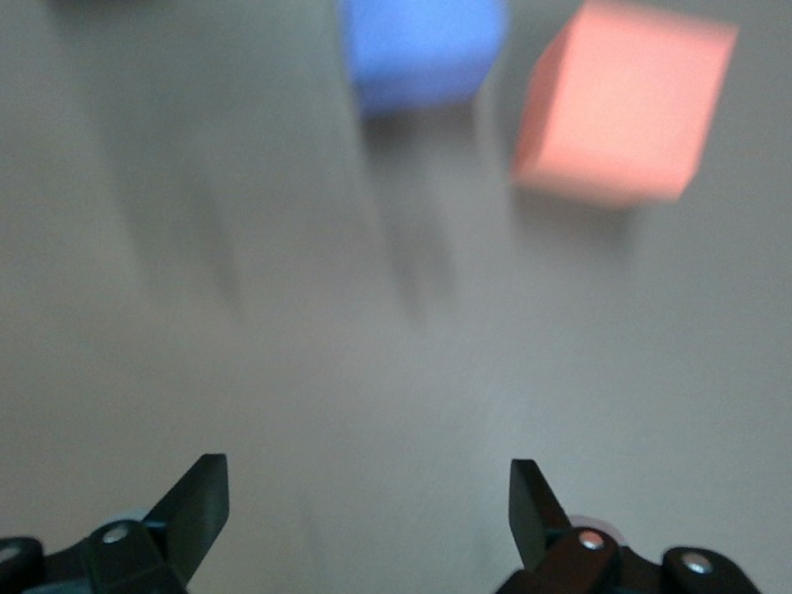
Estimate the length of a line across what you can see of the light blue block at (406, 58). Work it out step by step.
True size ≈ 6.6 cm
Endpoints: (345, 58), (495, 58)
Size in the image = 495 − 345 = 150 px
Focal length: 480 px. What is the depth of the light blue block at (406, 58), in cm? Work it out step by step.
Depth = focal length × true size / size in the image = 480 × 6.6 / 150 = 21.1 cm
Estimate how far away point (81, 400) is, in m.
0.268
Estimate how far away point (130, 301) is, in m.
0.261
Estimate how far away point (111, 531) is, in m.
0.104
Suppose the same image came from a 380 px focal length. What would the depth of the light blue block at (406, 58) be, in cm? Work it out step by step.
Depth = focal length × true size / size in the image = 380 × 6.6 / 150 = 16.7 cm
